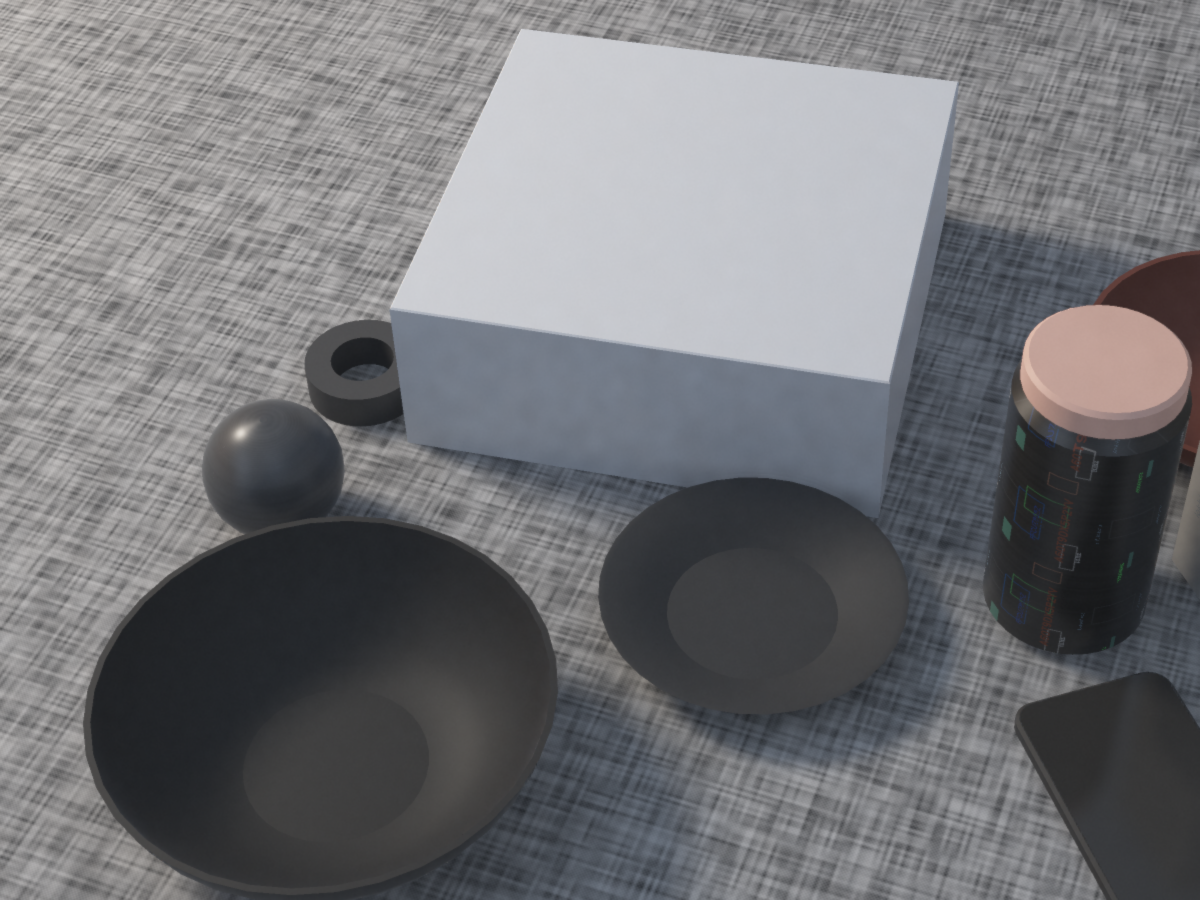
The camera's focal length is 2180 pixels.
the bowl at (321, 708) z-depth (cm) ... 96.7
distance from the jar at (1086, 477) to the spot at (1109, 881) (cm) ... 16.5
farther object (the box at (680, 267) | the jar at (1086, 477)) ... box
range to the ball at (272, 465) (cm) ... 99.7
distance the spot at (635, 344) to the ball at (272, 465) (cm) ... 17.5
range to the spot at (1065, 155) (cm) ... 122.7
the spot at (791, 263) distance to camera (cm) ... 103.3
